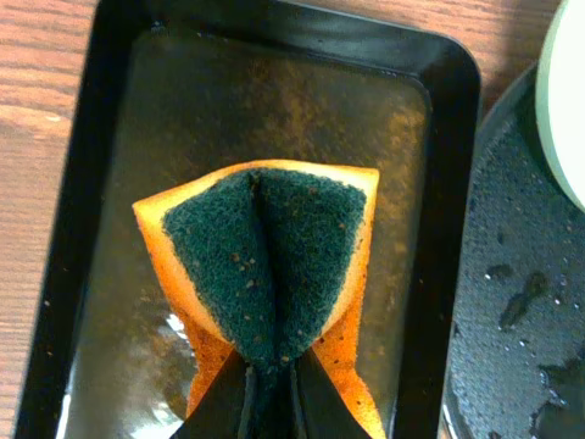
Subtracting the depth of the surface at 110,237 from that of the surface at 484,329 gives 1.3in.
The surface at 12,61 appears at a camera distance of 7.9in.
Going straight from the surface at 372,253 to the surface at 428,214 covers 1.5in.
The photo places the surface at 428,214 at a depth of 8.7in.
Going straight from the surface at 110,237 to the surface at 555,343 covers 10.3in.
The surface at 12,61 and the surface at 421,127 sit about 9.0in from each other.
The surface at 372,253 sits 8.8in from the camera.
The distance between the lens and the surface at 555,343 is 9.5in.
